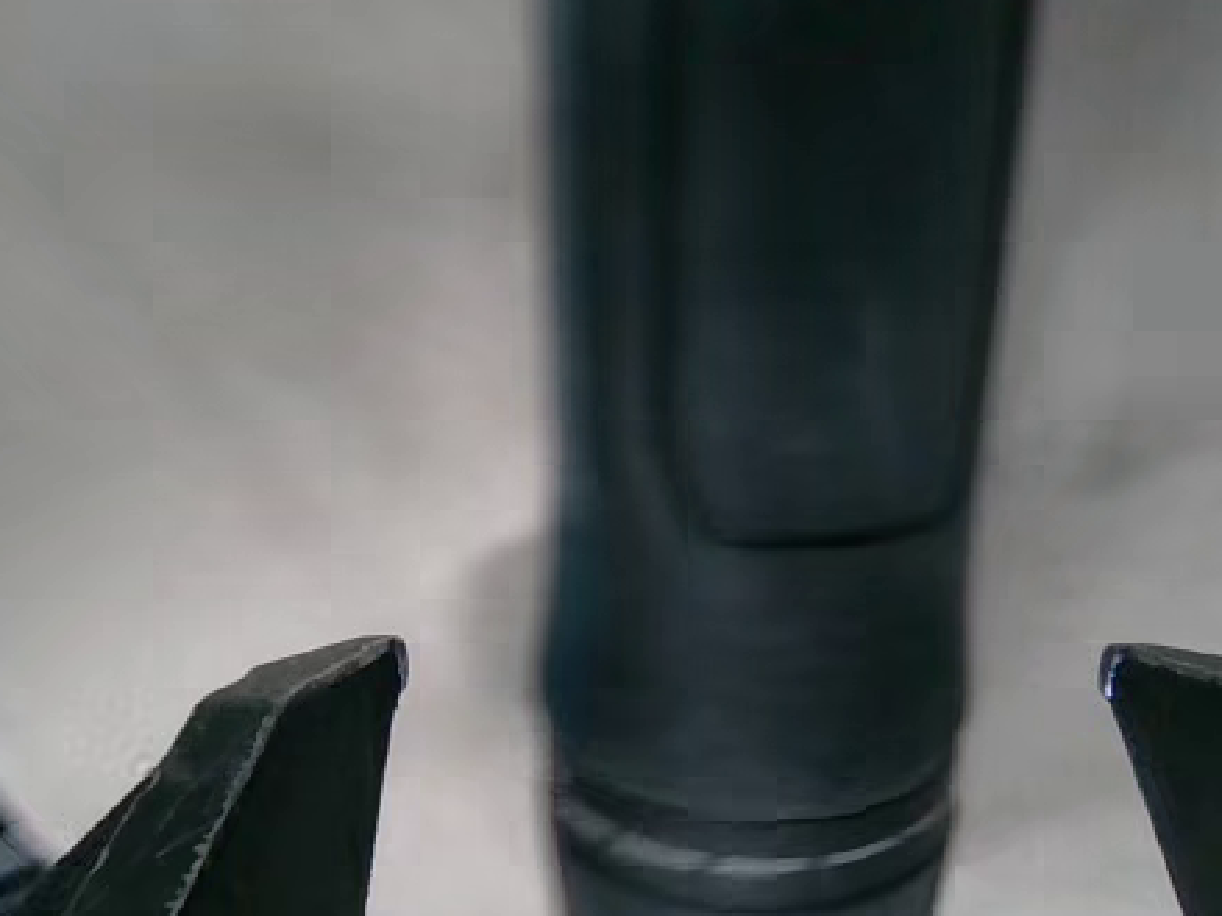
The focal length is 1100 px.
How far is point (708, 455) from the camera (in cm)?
8.1
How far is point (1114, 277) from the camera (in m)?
0.100
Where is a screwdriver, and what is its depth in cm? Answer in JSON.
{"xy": [789, 59], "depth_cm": 7.0}
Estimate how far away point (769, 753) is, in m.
0.089
